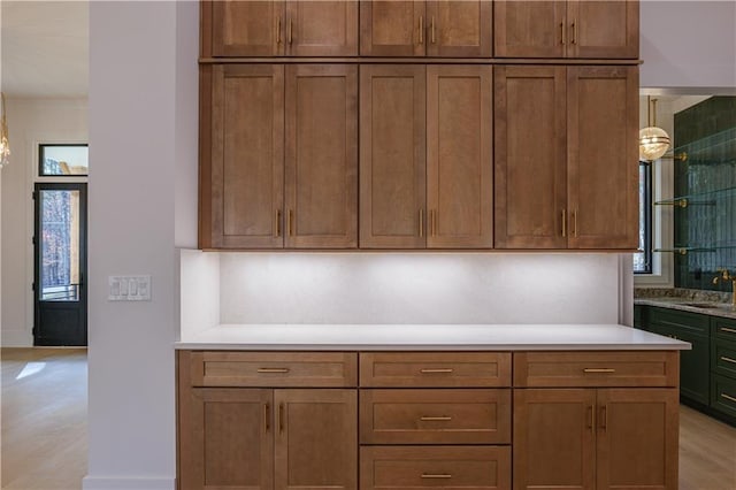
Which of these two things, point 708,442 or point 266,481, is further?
point 708,442

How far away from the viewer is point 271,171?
2658mm

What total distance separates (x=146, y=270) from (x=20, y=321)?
578cm

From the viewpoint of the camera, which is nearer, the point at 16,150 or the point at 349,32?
the point at 349,32

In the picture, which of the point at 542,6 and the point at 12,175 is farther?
the point at 12,175

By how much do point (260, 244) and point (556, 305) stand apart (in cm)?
177

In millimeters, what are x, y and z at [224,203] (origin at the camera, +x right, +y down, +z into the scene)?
(-756, -222, 2666)

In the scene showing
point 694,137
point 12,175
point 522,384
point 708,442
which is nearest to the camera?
point 522,384

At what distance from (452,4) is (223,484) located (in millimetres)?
2685

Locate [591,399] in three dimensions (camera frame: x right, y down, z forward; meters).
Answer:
(1.06, 0.73, 2.40)

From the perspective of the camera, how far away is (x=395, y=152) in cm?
266

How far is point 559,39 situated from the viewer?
2.67 metres

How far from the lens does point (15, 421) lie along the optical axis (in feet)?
12.6

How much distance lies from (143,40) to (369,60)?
115cm

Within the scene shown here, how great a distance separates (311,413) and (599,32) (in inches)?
96.5

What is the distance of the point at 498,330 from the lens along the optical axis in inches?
111

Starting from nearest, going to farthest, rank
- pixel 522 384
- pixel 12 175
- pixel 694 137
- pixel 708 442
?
1. pixel 522 384
2. pixel 708 442
3. pixel 694 137
4. pixel 12 175

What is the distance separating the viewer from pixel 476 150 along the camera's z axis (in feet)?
8.72

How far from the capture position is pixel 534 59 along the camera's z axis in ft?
8.75

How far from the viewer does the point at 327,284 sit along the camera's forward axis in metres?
3.03

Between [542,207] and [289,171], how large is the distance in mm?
1347

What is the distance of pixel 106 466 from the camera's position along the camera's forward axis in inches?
98.3

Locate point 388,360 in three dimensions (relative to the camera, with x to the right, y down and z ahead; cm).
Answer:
(10, 55, 241)
